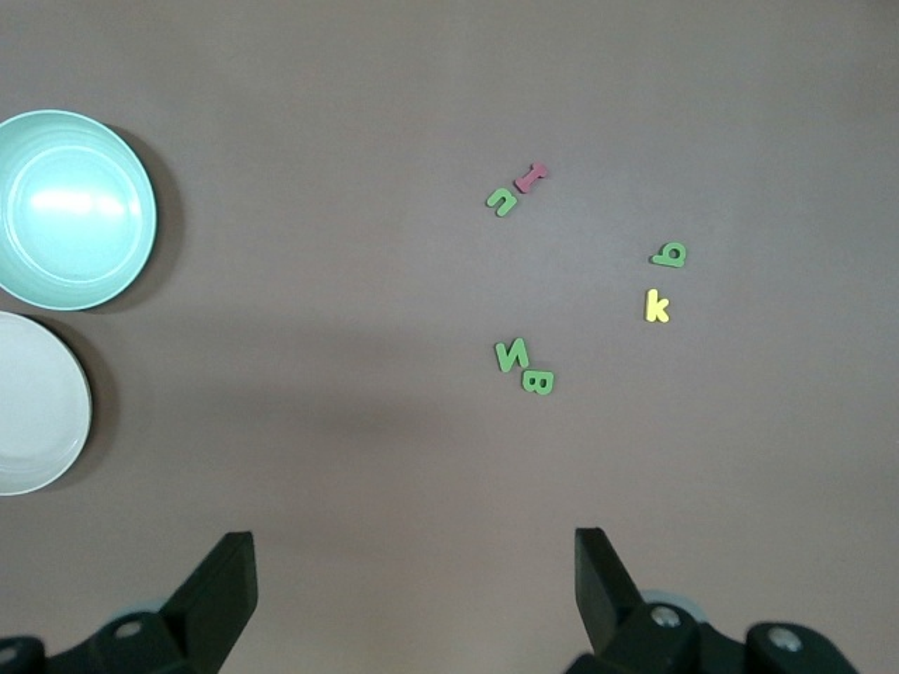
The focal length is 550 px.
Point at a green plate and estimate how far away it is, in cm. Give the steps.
Location: (76, 193)
Endpoints: (77, 114), (77, 308)
Apparent span = 308 - 114 = 194 px
Physical span ≈ 19.3 cm
Depth = focal length × physical span / apparent span = 550 × 19.3 / 194 = 54.7 cm
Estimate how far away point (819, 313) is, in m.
0.56
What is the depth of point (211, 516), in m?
0.60
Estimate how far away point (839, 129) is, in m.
0.54
